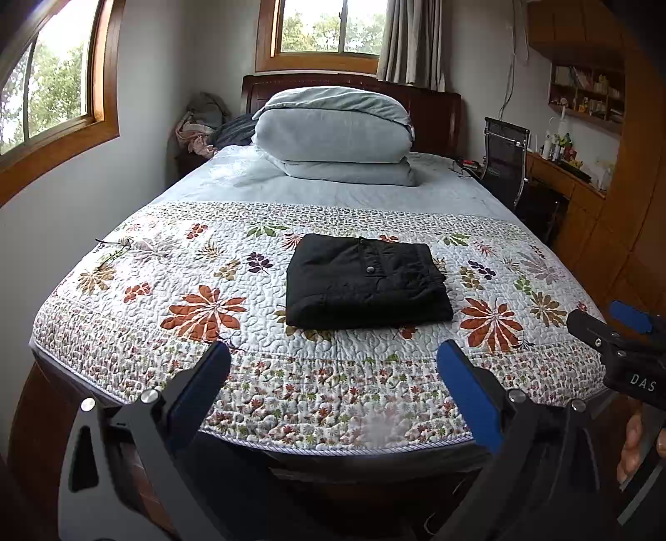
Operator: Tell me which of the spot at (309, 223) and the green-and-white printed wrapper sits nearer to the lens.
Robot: The camera can't see the green-and-white printed wrapper from here.
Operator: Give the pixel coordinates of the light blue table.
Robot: No light blue table in view, so I can't say.
